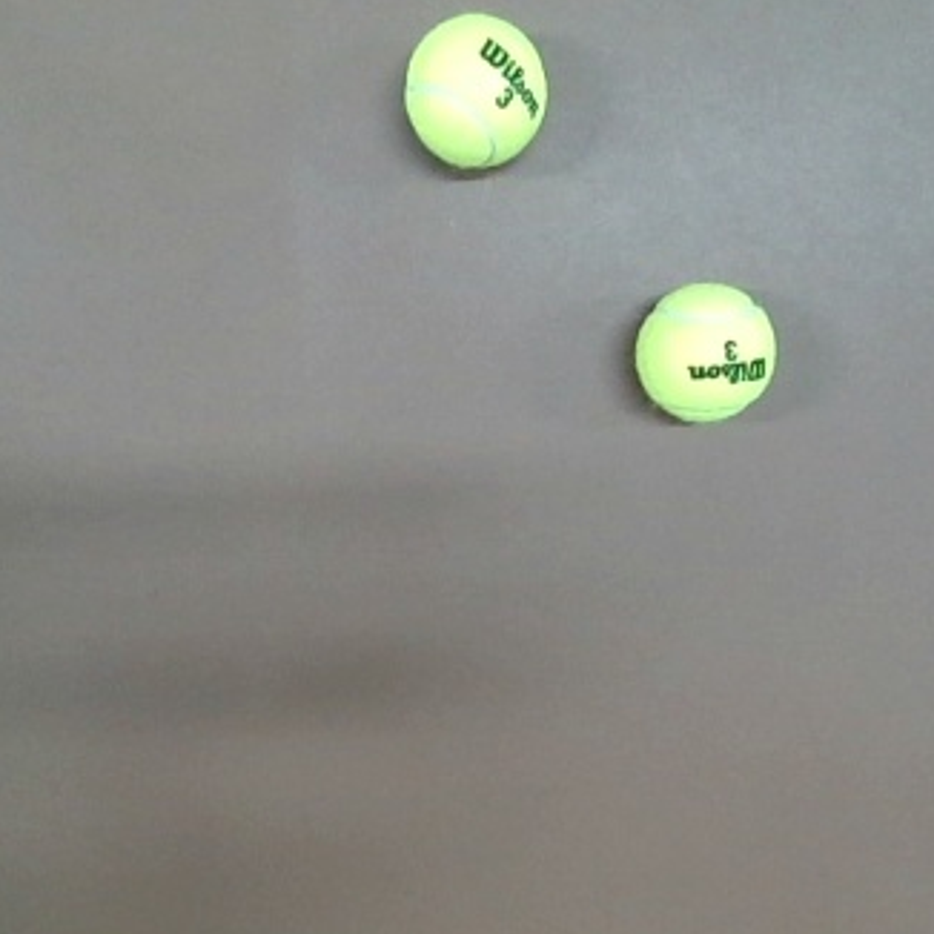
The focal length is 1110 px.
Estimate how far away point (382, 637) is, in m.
0.63
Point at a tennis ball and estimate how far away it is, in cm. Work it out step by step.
Location: (477, 90)
Edge pixels: (405, 91), (545, 91)
Apparent span = 545 - 405 = 140 px
Physical span ≈ 6.5 cm
Distance from the camera = focal length * physical span / apparent span = 1110 * 6.5 / 140 = 51.5 cm
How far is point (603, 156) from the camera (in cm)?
56.7
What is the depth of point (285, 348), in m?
0.59
